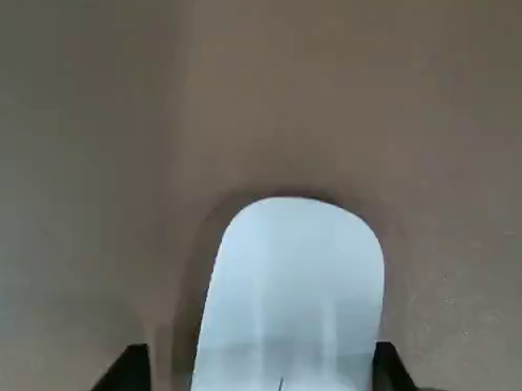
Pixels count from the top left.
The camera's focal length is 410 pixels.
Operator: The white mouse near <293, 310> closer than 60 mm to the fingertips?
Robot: yep
